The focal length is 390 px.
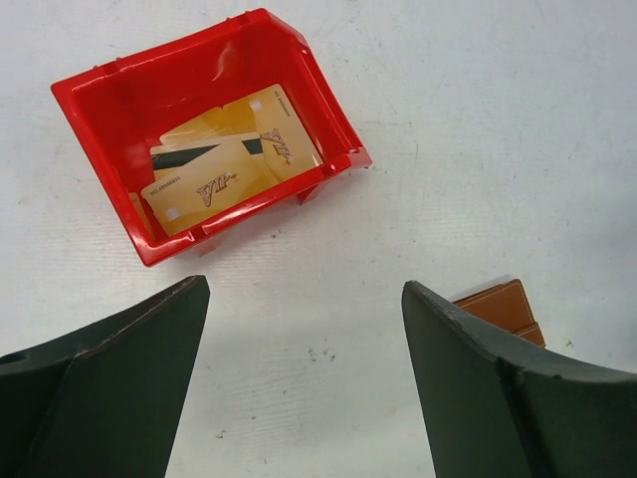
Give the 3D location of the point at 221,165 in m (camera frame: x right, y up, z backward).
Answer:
(-0.074, 0.061, -0.306)

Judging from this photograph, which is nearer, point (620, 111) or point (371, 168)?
point (371, 168)

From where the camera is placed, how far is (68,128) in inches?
11.50

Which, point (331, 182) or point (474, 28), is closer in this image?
point (331, 182)

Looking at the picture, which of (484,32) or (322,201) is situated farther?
(484,32)

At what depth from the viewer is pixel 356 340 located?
0.320 meters

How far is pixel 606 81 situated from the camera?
0.414 metres

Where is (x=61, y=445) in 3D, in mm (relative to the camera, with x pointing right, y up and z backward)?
(-45, -36, -68)

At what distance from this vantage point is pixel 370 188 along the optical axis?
13.37 inches

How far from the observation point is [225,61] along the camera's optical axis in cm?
28.2

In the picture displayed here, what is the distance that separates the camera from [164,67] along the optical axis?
0.254 m

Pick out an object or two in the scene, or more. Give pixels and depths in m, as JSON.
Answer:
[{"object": "credit cards", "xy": [224, 164], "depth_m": 0.306}, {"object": "red bin", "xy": [110, 111], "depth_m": 0.249}]

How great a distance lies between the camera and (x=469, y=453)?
0.083m

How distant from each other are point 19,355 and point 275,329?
237 mm

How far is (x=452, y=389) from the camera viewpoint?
0.093m

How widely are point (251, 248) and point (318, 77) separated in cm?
14.4

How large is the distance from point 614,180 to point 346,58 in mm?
302

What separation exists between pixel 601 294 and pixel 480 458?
0.388 m
